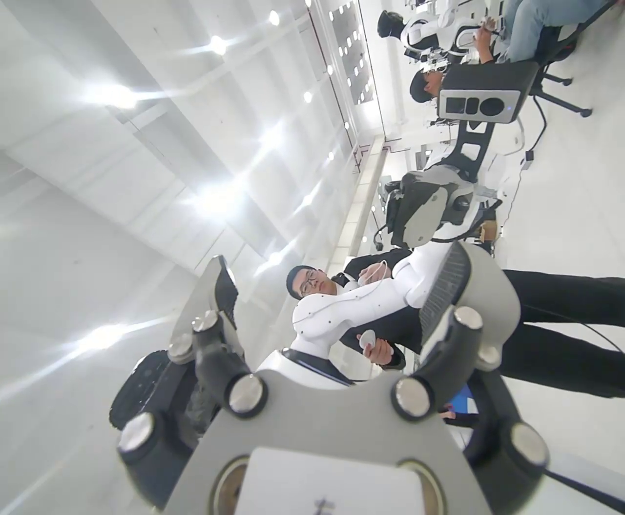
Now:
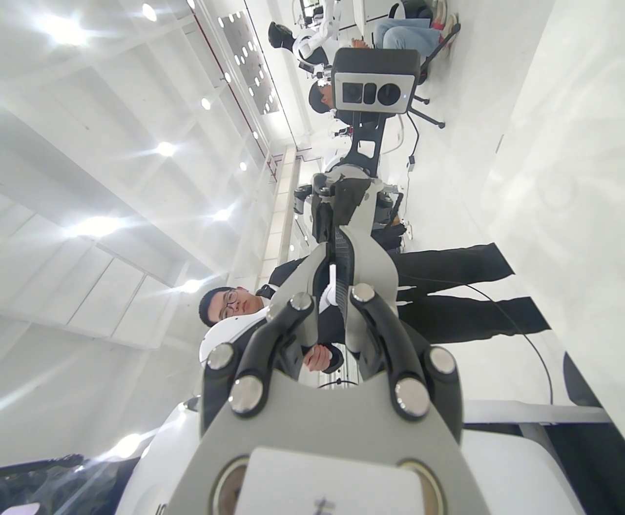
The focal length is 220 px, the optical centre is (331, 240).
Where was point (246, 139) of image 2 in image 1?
[338, 129]
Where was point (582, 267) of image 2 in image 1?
out of view
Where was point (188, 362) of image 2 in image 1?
[265, 320]
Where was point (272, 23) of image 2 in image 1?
[383, 12]
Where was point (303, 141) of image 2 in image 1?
[394, 131]
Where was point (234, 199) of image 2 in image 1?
[318, 186]
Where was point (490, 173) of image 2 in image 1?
out of view
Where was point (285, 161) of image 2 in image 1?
[371, 151]
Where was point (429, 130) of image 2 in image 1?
[565, 118]
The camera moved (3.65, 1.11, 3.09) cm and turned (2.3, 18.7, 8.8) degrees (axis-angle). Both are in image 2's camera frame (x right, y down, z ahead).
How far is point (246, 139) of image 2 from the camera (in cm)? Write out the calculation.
Match in image 1: (338, 129)
Lens distortion: small
With the camera's turn undone = (338, 129) rotated by (-2.3, -18.7, -8.8) degrees = (248, 140)
Shift in x = 248 - 246 = 2 px, too small to triangulate
Depth: about 582.1 cm
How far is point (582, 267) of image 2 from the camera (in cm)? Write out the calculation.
Match in image 1: out of view, so can't triangulate
Depth: about 24.2 cm
